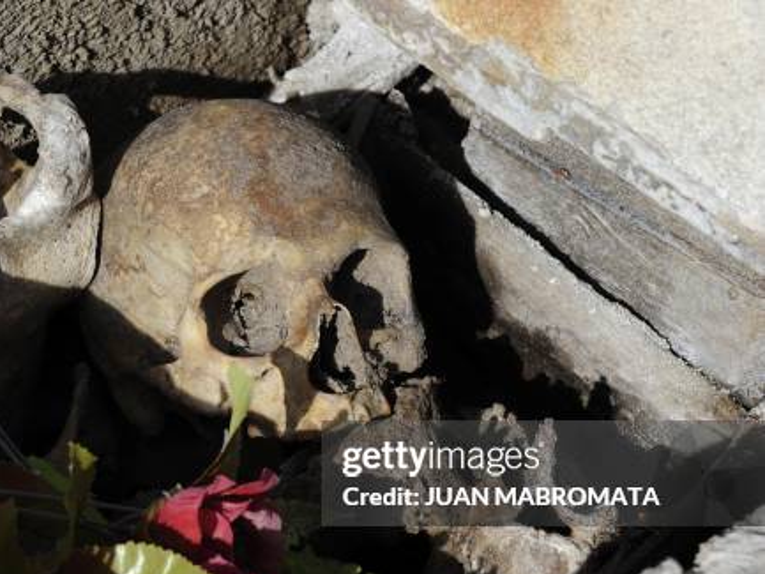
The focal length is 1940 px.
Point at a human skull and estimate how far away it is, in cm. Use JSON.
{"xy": [249, 274], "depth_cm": 87.1}
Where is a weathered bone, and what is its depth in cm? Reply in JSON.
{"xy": [13, 292], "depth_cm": 88.3}
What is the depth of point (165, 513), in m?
0.727
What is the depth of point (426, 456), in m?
0.871
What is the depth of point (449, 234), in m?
0.985
